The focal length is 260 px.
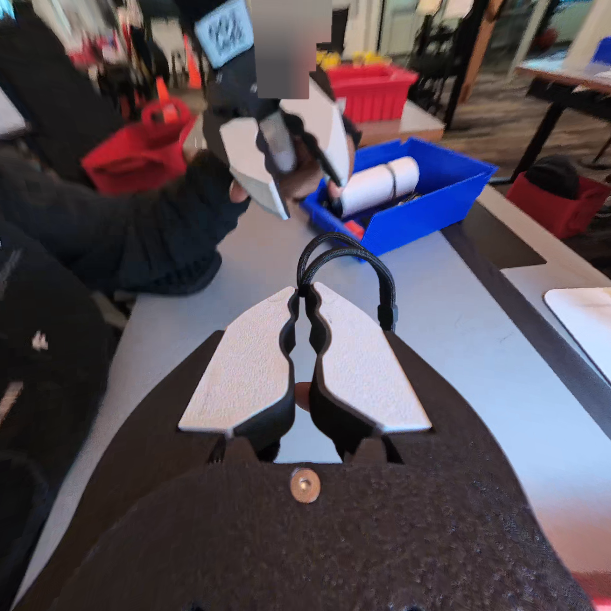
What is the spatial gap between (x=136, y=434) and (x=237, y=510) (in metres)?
0.033

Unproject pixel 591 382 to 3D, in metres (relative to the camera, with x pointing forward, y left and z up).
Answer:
(0.304, -0.340, -0.092)

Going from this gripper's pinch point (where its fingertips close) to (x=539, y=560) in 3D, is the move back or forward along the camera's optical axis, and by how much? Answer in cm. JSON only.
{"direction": "back", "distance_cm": 10.0}

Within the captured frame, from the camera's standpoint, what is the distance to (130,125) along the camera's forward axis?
3.100 feet

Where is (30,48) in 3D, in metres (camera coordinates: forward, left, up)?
(0.764, 0.821, 0.765)

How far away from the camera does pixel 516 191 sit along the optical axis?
64.11 inches

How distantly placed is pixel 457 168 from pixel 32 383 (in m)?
0.721

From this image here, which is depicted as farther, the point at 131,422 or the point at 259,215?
the point at 259,215

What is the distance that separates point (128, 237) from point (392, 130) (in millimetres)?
756

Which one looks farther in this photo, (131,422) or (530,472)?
(530,472)

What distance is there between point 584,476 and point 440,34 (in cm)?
418.6

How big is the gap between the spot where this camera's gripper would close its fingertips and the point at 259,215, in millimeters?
474

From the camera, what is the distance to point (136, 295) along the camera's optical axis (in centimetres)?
41.3

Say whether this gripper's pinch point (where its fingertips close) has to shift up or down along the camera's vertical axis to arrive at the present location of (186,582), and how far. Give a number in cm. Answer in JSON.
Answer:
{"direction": "down", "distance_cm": 5.1}

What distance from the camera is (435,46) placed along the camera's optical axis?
3136 millimetres

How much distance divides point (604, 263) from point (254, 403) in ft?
7.196

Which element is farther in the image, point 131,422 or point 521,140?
point 521,140

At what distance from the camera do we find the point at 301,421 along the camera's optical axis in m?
0.287

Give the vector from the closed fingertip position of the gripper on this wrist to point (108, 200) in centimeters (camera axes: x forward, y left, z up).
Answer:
(18.3, 25.0, 12.5)

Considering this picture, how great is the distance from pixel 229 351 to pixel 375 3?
23.129ft

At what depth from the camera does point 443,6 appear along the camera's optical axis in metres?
2.012

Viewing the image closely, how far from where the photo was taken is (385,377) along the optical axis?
3.00 inches

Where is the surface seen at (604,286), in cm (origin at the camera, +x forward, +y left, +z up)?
(40.0, -46.6, 3.0)

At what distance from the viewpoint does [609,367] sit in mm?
312

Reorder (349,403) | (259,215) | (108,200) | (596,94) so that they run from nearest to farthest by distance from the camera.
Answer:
(349,403), (108,200), (259,215), (596,94)

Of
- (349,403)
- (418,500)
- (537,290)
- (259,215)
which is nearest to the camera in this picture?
(418,500)

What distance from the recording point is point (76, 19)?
4241 mm
